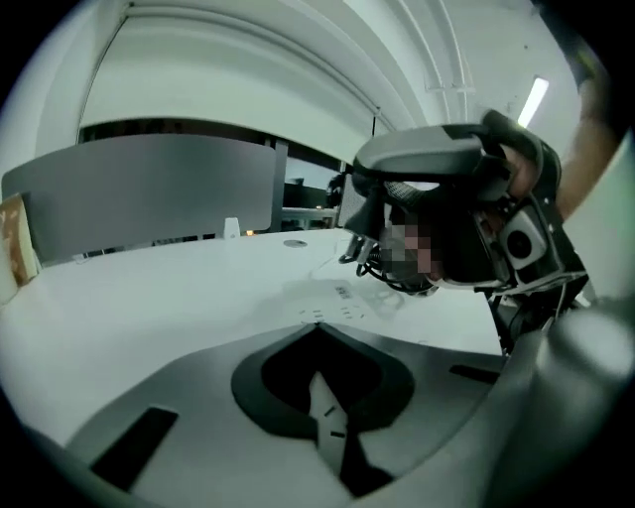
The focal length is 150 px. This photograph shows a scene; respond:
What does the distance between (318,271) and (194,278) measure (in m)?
0.21

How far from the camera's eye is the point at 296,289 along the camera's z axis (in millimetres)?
215

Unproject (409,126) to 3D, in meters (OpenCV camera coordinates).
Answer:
(0.962, -1.313, 1.119)

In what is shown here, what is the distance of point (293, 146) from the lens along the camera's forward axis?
0.70 m

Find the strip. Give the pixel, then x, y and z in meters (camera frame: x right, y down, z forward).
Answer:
[344, 308], at (0.038, 0.072, 0.188)

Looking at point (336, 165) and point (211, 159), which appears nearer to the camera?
point (211, 159)

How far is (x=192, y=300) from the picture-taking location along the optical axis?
0.15 metres

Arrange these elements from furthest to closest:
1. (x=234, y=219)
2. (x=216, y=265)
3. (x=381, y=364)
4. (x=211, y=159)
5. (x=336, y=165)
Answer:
(x=336, y=165) > (x=234, y=219) > (x=211, y=159) > (x=216, y=265) > (x=381, y=364)

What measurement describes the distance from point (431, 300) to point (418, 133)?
0.26 meters

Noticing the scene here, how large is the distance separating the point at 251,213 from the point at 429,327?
450 millimetres

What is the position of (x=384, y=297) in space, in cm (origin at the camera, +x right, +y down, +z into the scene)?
(10.7, 6.9, 21.8)

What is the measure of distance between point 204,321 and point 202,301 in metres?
0.04

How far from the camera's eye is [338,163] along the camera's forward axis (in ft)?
3.10

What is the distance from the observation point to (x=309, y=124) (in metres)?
0.68

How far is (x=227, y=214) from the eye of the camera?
34.4 centimetres

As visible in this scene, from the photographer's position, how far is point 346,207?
66.6 centimetres

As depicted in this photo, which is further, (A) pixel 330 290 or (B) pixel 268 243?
(B) pixel 268 243

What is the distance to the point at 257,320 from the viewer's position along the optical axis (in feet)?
0.49
